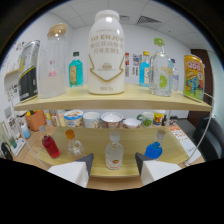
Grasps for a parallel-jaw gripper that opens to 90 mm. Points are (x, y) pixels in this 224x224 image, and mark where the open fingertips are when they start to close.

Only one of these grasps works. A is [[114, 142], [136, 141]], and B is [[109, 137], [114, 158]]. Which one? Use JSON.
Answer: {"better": "B", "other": "finger_hits_object"}

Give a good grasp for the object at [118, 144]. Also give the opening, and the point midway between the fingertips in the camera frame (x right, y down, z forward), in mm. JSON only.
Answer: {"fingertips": [[102, 146], [126, 146]], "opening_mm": 46, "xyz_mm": [5, 65, 158]}

